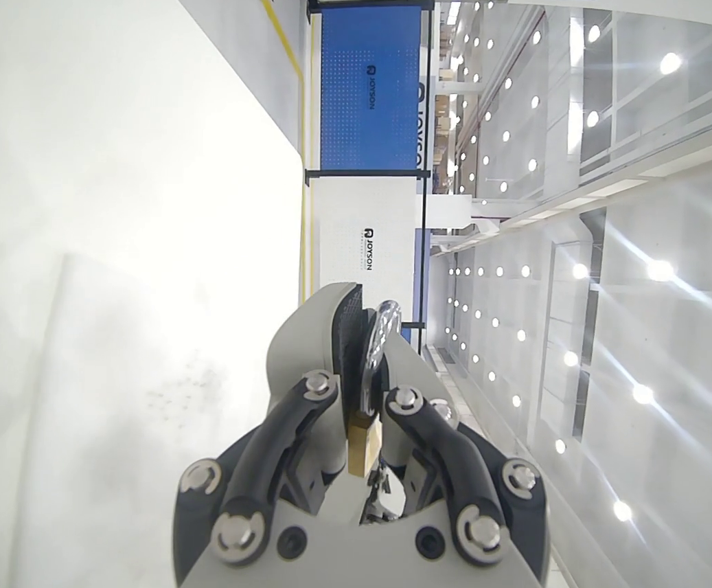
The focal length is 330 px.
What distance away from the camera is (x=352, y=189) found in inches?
124.03

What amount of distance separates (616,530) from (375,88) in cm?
622.1

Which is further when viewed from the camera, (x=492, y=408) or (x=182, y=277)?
(x=492, y=408)

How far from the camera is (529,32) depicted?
17.622 feet

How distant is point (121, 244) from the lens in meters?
0.234

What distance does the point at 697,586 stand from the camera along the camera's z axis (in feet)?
9.321

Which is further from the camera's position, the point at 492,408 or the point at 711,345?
the point at 492,408

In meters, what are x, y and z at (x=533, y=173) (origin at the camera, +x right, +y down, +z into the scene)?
(3.298, -2.240, 6.020)

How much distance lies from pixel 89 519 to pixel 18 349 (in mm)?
126

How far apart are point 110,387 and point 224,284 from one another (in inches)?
6.82

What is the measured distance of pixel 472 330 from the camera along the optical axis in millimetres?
7953

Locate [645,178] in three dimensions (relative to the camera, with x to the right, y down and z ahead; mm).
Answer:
(3535, -1422, 3793)

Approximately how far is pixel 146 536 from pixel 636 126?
5.749 metres

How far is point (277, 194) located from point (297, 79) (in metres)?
2.792

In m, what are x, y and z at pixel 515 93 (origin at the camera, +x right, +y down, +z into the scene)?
(3.013, -3.797, 6.176)

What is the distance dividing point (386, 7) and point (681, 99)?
340.3cm

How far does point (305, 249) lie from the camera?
3.244 m

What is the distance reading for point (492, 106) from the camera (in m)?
6.934

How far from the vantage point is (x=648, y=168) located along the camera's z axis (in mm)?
3589

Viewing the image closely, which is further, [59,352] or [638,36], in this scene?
[638,36]

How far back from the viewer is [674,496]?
10.733 ft

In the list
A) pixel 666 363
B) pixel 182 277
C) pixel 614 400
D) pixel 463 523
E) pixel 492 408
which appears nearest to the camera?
pixel 463 523

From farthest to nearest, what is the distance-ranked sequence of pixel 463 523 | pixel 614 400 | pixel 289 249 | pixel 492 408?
pixel 492 408, pixel 614 400, pixel 289 249, pixel 463 523
